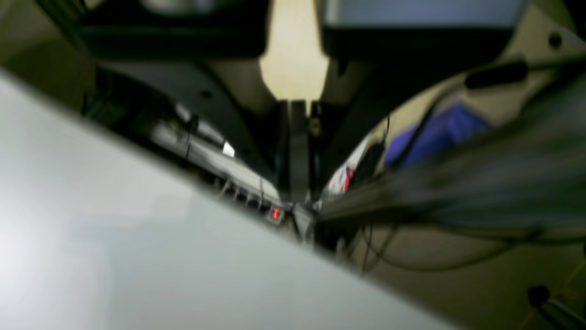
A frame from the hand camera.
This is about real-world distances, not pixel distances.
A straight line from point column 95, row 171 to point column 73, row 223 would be one inch long.
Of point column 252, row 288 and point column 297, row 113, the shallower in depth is point column 297, row 113.
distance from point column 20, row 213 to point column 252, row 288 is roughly five inches
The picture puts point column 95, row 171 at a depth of five inches.
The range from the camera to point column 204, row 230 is five inches.
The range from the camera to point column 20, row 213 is five inches.
